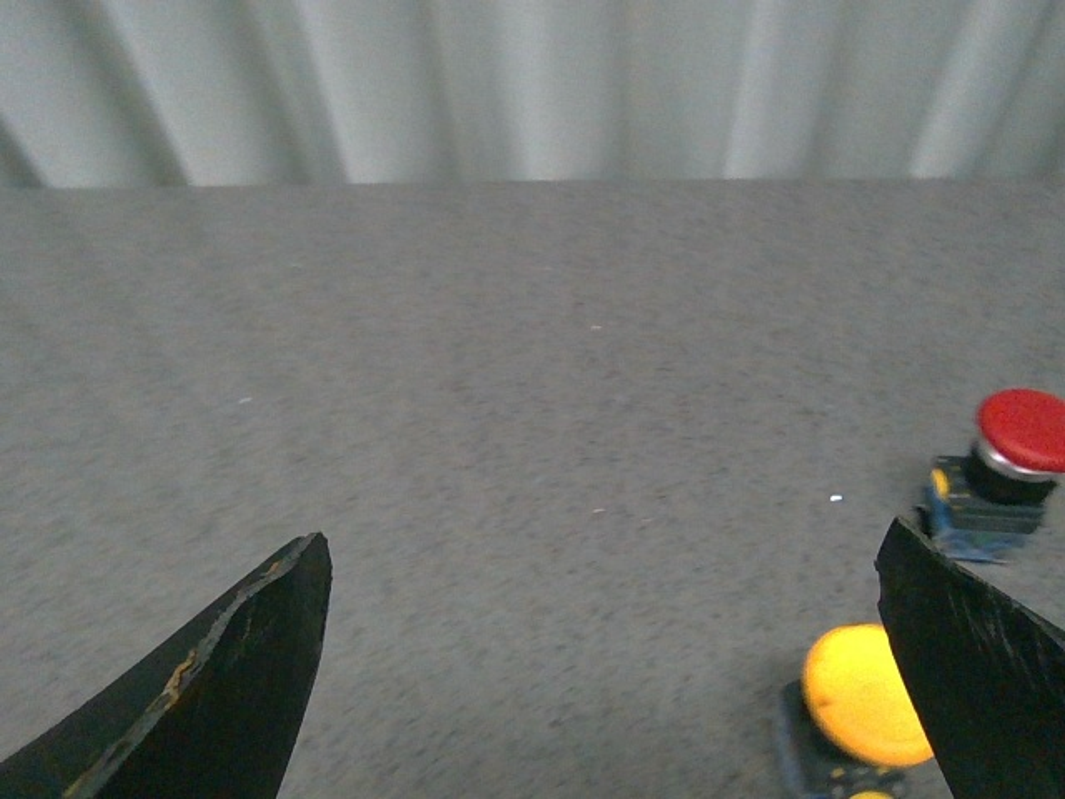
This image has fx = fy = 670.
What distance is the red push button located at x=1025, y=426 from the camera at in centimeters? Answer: About 23.9 cm.
